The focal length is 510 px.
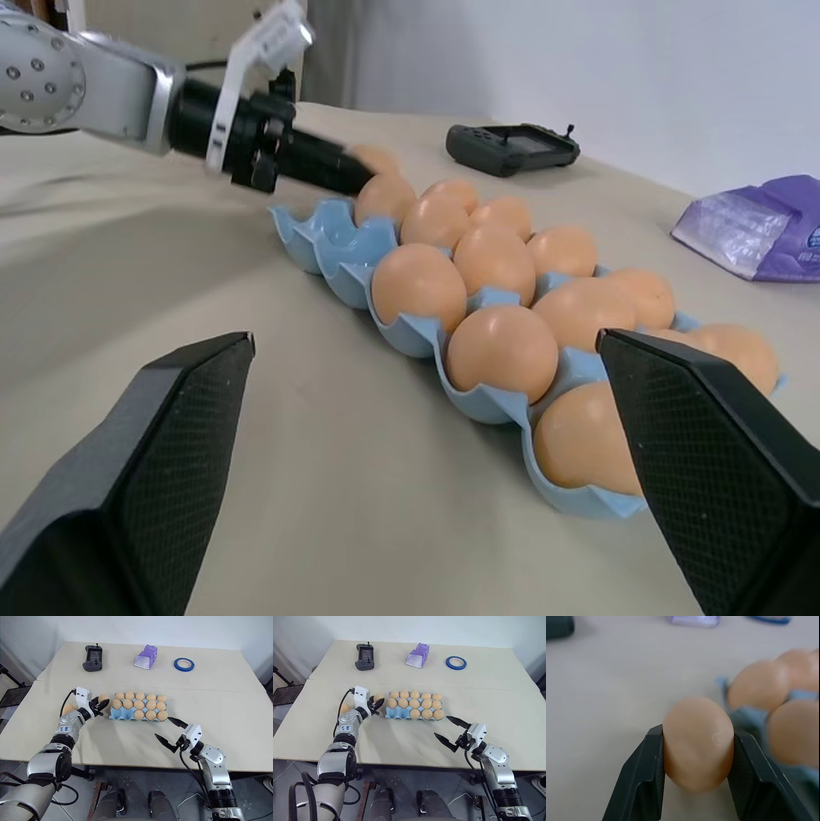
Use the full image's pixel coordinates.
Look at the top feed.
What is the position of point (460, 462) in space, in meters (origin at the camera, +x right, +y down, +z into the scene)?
(0.024, 0.060, 0.198)

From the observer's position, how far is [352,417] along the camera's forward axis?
209mm

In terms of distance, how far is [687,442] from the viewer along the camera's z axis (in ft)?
0.240

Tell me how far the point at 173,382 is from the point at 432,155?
1.992 feet

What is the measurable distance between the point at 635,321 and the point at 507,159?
1.294ft

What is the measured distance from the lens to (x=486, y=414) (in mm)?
204

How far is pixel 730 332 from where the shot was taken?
0.239m

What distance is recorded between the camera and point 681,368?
0.075 metres

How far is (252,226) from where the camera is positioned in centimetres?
35.6

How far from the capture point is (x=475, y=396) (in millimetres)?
198

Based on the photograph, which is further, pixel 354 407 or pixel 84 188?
pixel 84 188

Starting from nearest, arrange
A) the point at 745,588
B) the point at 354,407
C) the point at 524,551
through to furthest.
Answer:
the point at 745,588 → the point at 524,551 → the point at 354,407

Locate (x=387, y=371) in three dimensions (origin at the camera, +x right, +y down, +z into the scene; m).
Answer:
(-0.006, 0.031, 0.242)

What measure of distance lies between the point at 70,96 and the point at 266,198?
15.3 centimetres

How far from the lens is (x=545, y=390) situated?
20.2 centimetres

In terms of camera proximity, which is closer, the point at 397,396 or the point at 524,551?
the point at 524,551

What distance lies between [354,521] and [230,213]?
0.881 feet
